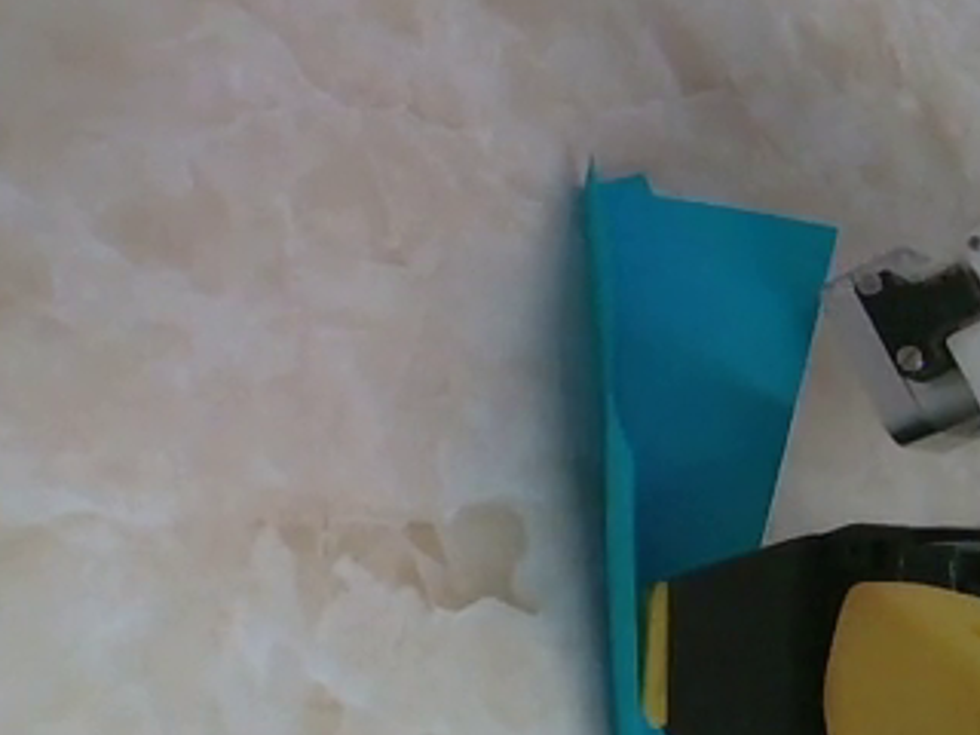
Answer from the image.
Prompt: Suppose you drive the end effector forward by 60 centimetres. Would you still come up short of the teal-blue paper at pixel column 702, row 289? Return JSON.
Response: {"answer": false}

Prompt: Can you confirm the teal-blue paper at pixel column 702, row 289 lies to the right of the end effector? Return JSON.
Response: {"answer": true}

